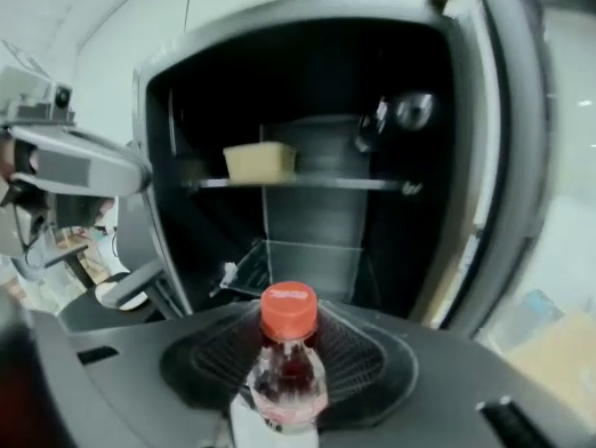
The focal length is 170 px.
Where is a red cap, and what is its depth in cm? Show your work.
Location: (288, 302)
Endpoints: (288, 281), (288, 340)
Apparent size = 340 − 281 = 59 px
Physical size ≈ 2.7 cm
Distance from the camera = focal length × physical size / apparent size = 170 × 2.7 / 59 = 7.8 cm
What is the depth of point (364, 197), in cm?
45.0
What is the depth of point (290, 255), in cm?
54.7
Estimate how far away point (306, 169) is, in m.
0.469
